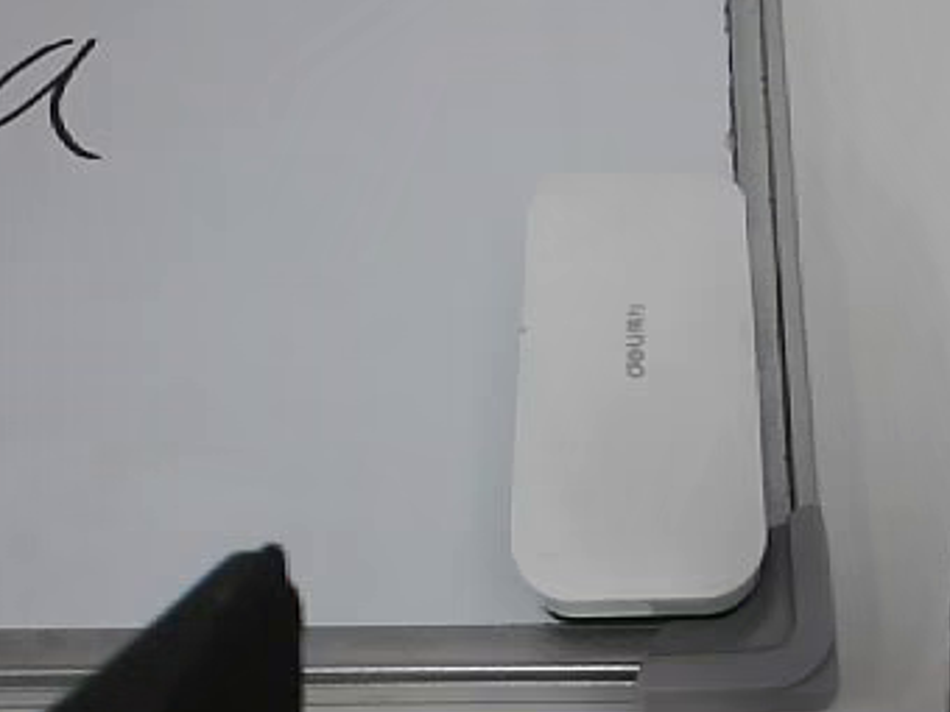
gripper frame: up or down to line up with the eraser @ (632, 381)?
down
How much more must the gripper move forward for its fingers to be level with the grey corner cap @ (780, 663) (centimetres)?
16.2 cm
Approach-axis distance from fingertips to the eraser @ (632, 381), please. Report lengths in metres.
0.211 m
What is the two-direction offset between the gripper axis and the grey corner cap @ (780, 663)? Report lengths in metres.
0.041 m right, 0.129 m down
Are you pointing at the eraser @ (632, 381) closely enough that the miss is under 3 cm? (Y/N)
N
